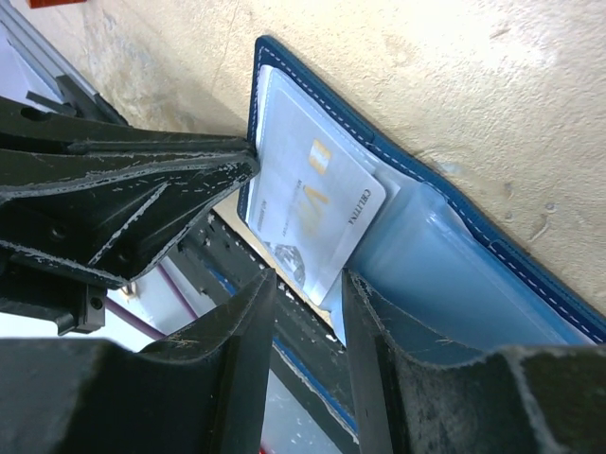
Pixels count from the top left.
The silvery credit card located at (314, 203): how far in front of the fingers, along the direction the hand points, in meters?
0.017 meters
